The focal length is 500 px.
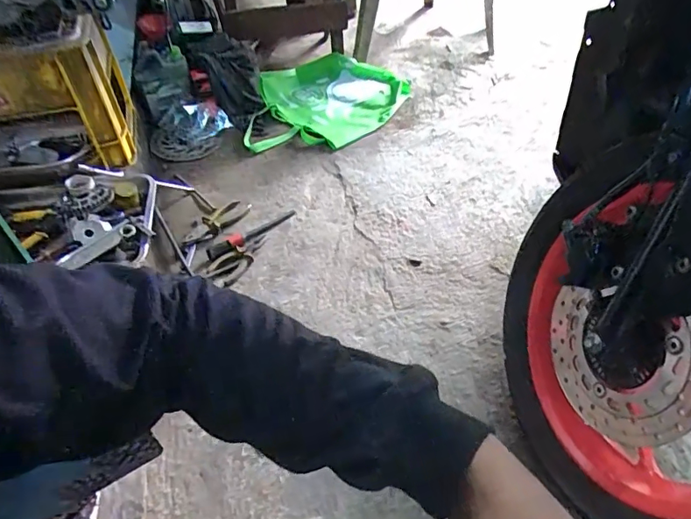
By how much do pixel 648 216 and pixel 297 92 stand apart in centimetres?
120.7

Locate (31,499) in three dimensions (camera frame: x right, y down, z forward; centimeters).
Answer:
(-31.9, 24.3, 51.5)

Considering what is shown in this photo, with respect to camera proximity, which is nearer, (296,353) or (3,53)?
(296,353)

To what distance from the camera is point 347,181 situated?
4.004 ft

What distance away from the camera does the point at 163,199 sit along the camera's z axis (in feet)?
3.740

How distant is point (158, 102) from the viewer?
136.4 centimetres

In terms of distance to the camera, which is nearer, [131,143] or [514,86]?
[131,143]

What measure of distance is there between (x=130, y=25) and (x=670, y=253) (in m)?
1.227

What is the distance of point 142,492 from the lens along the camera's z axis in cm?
71.3

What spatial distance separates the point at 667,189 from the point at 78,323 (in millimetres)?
539

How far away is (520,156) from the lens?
4.311 feet

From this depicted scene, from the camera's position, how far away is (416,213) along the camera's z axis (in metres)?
1.146

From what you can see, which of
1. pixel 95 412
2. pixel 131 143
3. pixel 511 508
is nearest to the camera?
pixel 511 508

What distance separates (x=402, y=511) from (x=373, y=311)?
14.01 inches

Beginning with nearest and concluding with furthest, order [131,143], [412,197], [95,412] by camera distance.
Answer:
1. [95,412]
2. [131,143]
3. [412,197]

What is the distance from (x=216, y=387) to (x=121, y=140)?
0.859 m

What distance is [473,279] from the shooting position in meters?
1.015

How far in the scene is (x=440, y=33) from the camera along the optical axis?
173.9cm

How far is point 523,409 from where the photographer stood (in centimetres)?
75.5

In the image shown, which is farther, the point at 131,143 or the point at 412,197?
the point at 412,197

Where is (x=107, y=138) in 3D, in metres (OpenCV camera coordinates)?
(-0.465, -0.236, 0.989)

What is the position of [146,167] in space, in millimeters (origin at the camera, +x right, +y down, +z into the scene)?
(-432, -202, 1101)

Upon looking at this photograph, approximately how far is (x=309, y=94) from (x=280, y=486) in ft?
3.719
